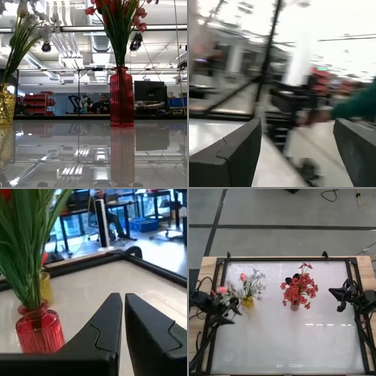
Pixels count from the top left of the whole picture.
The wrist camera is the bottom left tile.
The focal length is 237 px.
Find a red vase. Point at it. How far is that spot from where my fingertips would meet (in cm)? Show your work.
Where the fingertips would meet: at (127, 304), depth ≈ 10.9 cm
Red vase: at (40, 332), depth ≈ 26.4 cm
Ahead = object depth − fingertip depth = 26.4 − 10.9 = 15.5 cm
Right of the fingertips ≈ -8.3 cm
Down from the fingertips ≈ 5.7 cm
Straight-line distance = √(ahead² + right² + down²) = √(15.5² + (-8.3)² + 5.7²) = 18.5 cm
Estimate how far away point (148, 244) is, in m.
4.42
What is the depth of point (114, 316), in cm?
8.0
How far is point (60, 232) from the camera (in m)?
4.80
